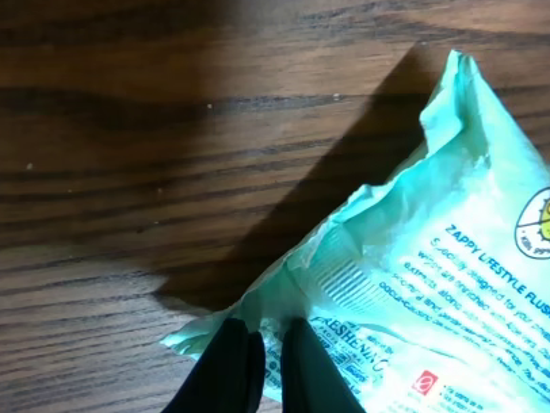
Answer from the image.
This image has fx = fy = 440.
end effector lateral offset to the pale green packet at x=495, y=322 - right 4.6 centimeters
